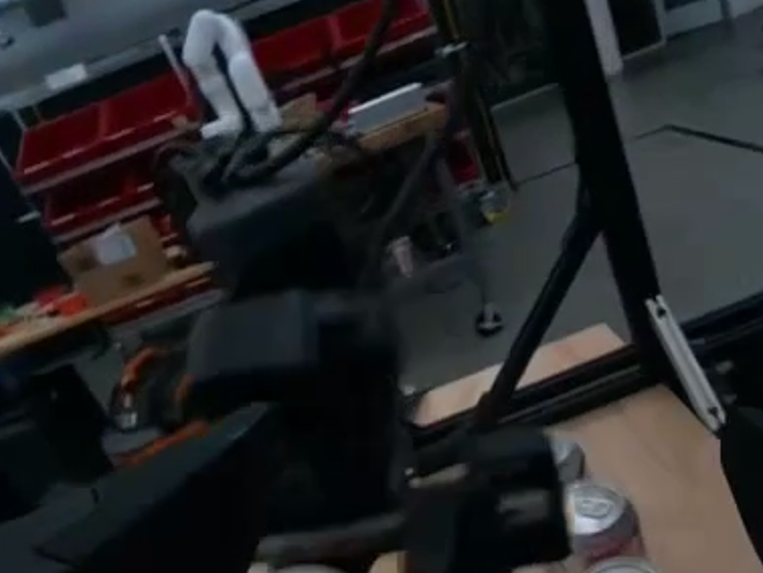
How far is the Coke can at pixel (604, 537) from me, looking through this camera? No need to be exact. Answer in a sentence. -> The Coke can at pixel (604, 537) sits 43 centimeters from the camera.
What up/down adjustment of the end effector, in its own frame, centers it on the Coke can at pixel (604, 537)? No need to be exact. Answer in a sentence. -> To line the gripper up with the Coke can at pixel (604, 537) in its own frame, it must move 22 centimeters down.
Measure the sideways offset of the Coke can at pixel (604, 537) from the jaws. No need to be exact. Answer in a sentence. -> With respect to the gripper tips, the lateral displacement of the Coke can at pixel (604, 537) is 9 centimeters right.
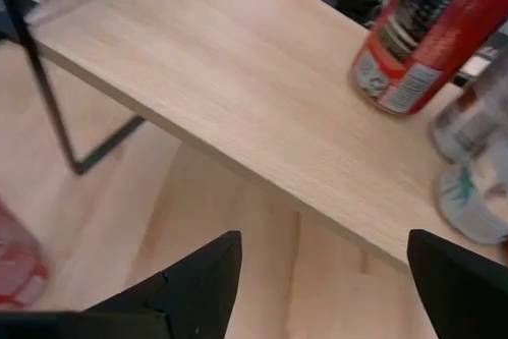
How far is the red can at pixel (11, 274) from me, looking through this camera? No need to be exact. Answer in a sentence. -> The red can at pixel (11, 274) sits 19 centimeters from the camera.
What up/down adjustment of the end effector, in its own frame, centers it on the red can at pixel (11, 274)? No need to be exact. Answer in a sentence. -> To line the gripper up with the red can at pixel (11, 274) in its own frame, it must move 6 centimeters down.
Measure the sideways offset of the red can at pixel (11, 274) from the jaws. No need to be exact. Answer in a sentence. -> With respect to the gripper tips, the lateral displacement of the red can at pixel (11, 274) is 18 centimeters left.
